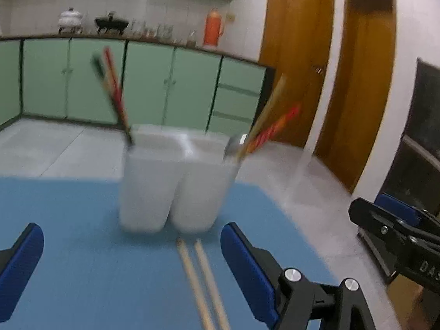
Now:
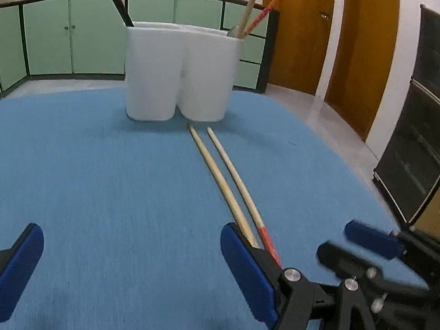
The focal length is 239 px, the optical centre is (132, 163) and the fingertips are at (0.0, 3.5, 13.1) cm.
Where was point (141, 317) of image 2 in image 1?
out of view
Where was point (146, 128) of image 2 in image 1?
[137, 241]
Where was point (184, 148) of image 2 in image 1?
[171, 268]
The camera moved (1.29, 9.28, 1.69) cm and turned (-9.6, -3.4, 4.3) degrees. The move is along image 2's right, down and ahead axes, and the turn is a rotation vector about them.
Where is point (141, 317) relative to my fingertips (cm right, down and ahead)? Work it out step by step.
Match in image 1: out of view, so can't triangulate
Depth: about 12.3 cm
Right of the camera: about 0.5 cm
Down from the camera: about 9.3 cm
From the fingertips = (right, down, depth) - fingertips = (0.5, 9.3, 12.3) - (0.0, 3.5, 13.1) = (0.5, 5.8, -0.8) cm
Would closing now pinch that exact spot? no
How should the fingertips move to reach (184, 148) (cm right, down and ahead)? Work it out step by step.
Match in image 1: (171, 268)
Lens distortion: too large to triangulate
Depth: about 26.4 cm
Right of the camera = (x - centre x) * depth / focal length = (184 - 132) * 26.4 / 239 = 5.7 cm
Down from the camera = (y - centre y) * depth / focal length = (148 - 163) * 26.4 / 239 = -1.7 cm
From the fingertips = (right, down, depth) - fingertips = (5.7, -1.7, 26.4) - (0.0, 3.5, 13.1) = (5.7, -5.2, 13.3) cm
Would closing now pinch that exact spot? no
